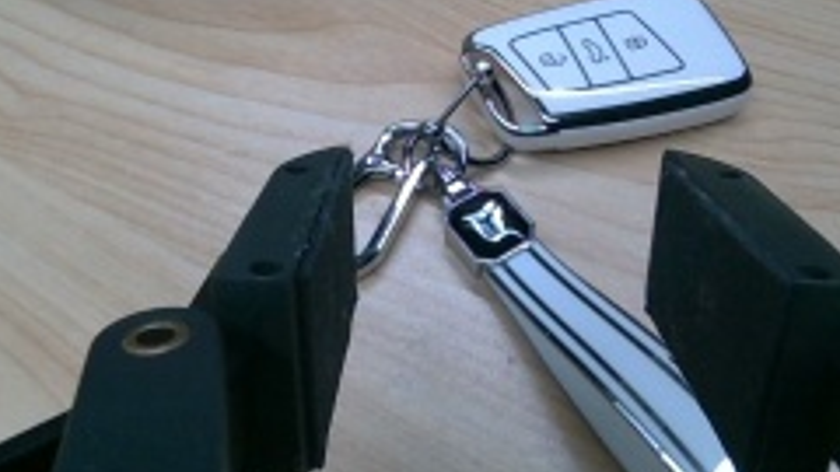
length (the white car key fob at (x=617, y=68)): 6.4 centimeters
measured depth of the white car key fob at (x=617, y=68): 18.4 centimeters
